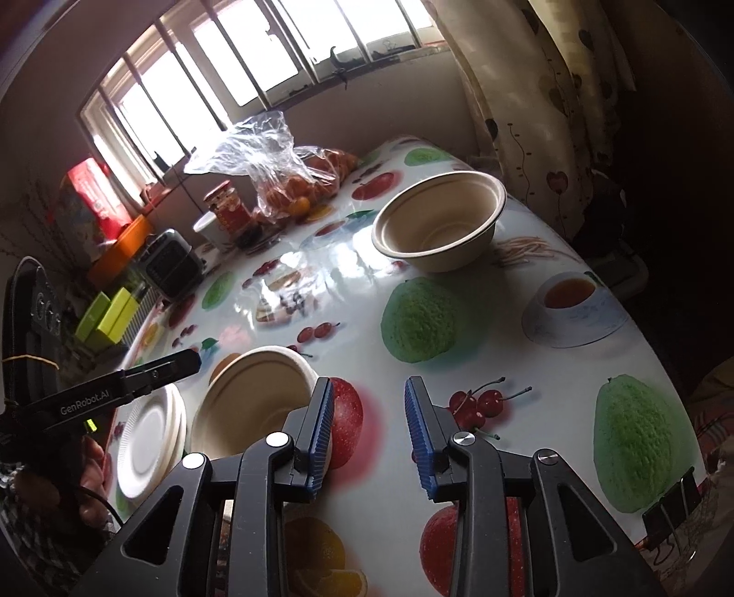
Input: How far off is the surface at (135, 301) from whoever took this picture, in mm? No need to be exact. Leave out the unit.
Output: 613
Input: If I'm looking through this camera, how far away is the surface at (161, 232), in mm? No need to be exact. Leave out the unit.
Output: 737
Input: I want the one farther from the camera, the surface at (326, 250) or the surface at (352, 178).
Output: surface at (352, 178)
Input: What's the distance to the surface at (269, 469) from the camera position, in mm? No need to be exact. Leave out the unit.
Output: 65
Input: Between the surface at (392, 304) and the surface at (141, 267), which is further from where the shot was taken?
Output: surface at (141, 267)
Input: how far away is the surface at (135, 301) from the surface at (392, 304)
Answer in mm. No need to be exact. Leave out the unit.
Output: 774
